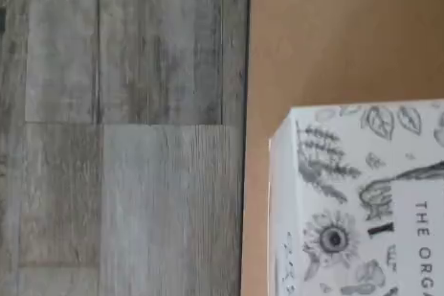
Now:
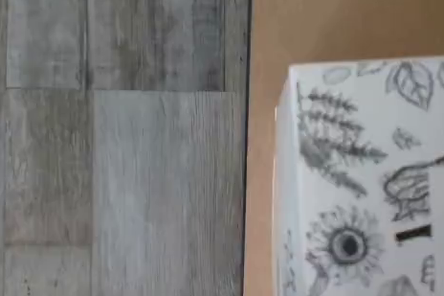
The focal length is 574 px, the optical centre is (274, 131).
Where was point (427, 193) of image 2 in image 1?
[390, 200]
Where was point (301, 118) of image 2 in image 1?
[299, 146]
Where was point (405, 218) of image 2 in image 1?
[375, 218]
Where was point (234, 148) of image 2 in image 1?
[230, 176]
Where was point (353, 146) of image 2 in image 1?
[337, 166]
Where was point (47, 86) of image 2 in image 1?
[62, 121]
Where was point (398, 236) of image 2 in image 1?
[370, 231]
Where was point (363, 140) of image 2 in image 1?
[344, 162]
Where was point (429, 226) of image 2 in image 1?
[391, 224]
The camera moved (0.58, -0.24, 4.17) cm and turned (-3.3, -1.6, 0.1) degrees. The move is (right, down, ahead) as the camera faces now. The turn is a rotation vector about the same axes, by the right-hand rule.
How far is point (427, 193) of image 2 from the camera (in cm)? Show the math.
Match in image 1: (390, 200)
Lens distortion: small
Corrected for the turn = (390, 200) rotated by (3.3, 1.6, -0.1) degrees = (406, 167)
Parallax in y = 167 - 193 = -26 px
Pixels from centre = 167 - 131 = 36 px
Depth = (focal length · move down - pixels from centre · move ahead) / parallax = (574 · (-0.24) - 36 · 4.17) / (-26) = (-137.76 - 150.12) / (-26) = -287.88 / (-26) = 11.1 cm
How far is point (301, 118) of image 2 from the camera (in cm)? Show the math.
Match in image 1: (299, 146)
Lens distortion: small
Corrected for the turn = (299, 146) rotated by (3.3, 1.6, -0.1) degrees = (315, 113)
Parallax in x = 315 - 301 = 14 px
Pixels from centre = 315 - 274 = 41 px
Depth = (focal length · move right - pixels from centre · move ahead) / parallax = (574 · 0.58 - 41 · 4.17) / 14 = (332.92 - 170.97) / 14 = 161.95 / 14 = 11.6 cm
